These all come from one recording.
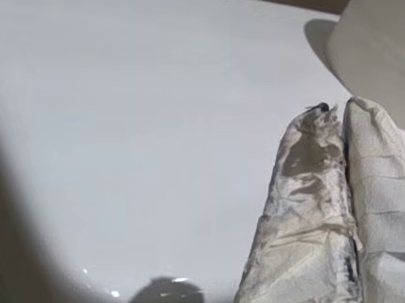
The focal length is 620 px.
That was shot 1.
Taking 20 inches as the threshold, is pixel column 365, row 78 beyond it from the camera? no
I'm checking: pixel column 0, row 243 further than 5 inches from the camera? yes
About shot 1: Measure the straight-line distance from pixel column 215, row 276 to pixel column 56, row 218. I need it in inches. 1.8 inches
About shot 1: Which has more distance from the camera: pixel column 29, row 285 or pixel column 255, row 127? pixel column 255, row 127
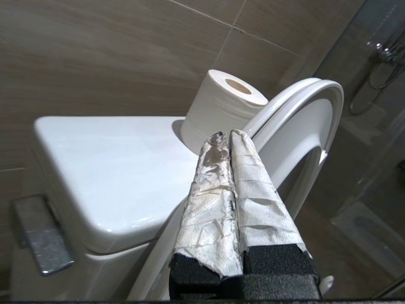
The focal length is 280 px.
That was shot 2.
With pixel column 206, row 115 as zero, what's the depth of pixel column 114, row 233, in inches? -5.1 inches
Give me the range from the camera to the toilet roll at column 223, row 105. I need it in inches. 13.8 inches
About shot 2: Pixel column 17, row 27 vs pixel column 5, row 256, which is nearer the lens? pixel column 17, row 27
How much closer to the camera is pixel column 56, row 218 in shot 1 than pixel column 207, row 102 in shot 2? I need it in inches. 7.4 inches
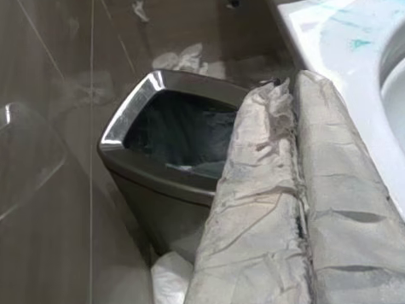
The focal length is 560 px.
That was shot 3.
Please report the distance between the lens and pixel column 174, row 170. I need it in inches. 28.8 inches
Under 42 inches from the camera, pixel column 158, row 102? yes
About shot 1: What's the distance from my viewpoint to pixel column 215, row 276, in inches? 6.8 inches
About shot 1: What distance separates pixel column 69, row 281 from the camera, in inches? 6.3 inches
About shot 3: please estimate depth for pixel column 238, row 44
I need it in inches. 46.2 inches
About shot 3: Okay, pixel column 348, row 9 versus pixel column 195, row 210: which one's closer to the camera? pixel column 348, row 9
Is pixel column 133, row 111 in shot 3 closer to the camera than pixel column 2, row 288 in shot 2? no
